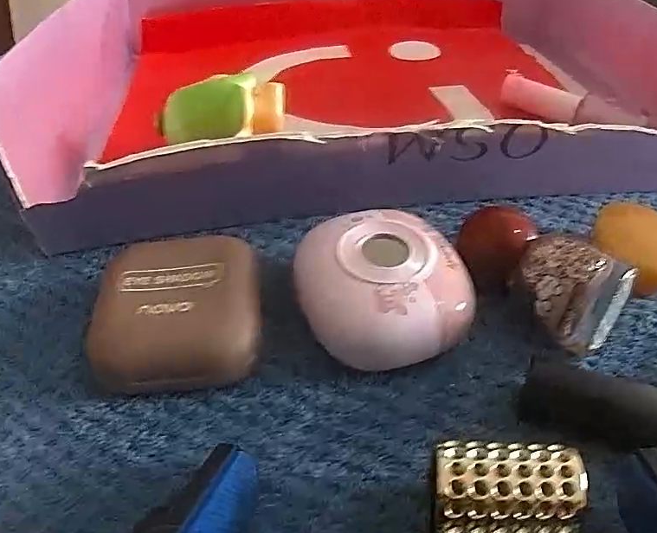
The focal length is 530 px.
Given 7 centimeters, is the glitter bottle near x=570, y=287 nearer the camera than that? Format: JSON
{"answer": false}
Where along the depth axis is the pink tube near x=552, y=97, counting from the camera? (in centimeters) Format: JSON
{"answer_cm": 24.4}
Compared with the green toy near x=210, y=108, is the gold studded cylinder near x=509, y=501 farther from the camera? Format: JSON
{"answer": false}
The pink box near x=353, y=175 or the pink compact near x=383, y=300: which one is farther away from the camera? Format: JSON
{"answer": "pink box"}
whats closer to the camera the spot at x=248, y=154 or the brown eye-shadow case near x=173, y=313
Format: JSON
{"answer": "brown eye-shadow case near x=173, y=313"}
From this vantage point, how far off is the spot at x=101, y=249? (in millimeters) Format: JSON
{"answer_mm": 180}
